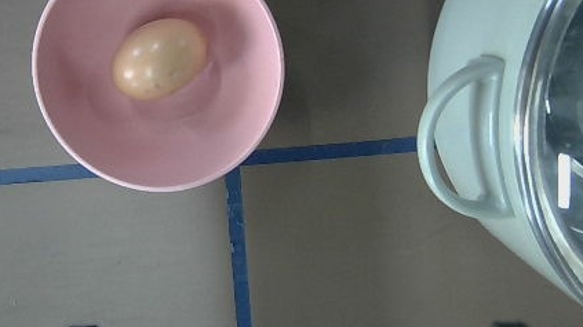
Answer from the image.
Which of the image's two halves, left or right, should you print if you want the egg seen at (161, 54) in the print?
Left.
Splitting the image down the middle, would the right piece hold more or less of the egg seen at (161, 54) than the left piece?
Less.
